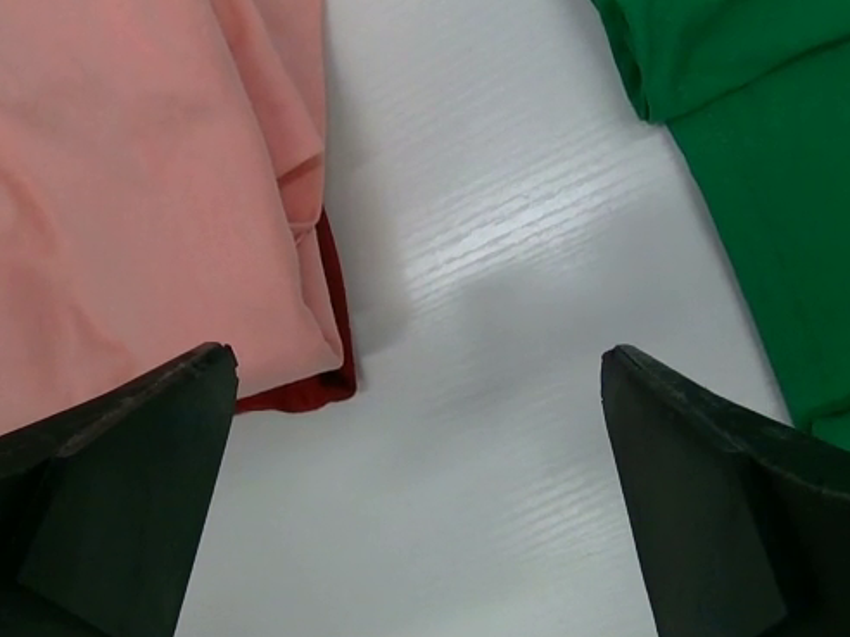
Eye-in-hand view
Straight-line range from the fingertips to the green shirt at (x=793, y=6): 0.173 m.
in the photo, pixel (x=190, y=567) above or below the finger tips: Below.
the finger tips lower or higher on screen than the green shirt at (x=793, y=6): Lower.
